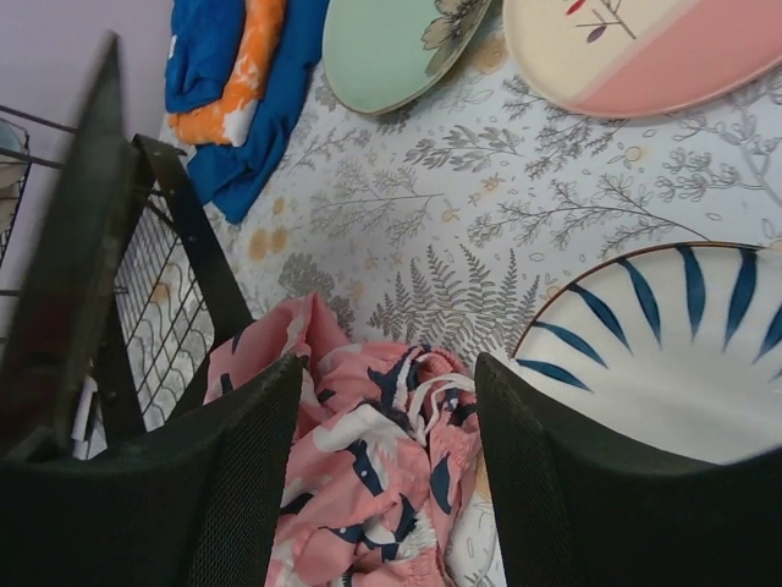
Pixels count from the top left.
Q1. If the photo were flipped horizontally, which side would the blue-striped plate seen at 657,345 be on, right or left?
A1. left

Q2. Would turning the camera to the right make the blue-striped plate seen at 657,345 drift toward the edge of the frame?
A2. no

